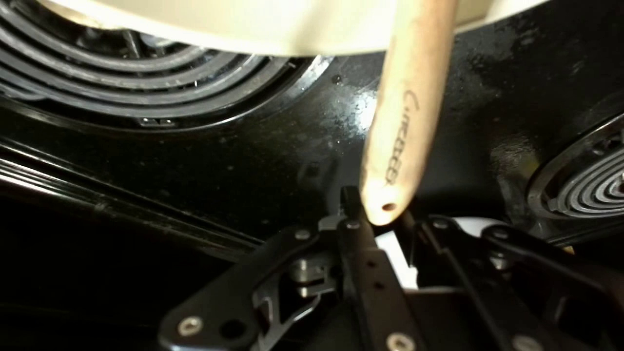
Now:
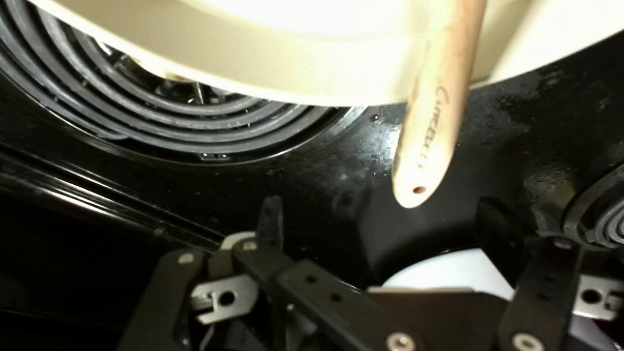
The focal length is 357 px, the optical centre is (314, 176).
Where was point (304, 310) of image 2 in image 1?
on the gripper
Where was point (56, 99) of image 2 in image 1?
out of view
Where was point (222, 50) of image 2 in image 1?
out of view
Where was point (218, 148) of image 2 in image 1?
[157, 112]
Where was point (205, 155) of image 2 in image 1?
[146, 120]
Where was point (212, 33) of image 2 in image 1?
out of view
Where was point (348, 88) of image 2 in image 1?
[296, 35]
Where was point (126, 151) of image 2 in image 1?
[49, 114]
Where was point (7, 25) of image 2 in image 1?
out of view
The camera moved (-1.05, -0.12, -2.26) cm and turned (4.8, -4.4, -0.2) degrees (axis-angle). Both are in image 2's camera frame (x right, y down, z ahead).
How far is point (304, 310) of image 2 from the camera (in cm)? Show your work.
In image 1: it moves with the camera, so can't triangulate
Depth by eye ≈ 8.5 cm
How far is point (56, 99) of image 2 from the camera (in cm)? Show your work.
In image 1: out of view, so can't triangulate
Depth by eye ≈ 20.2 cm
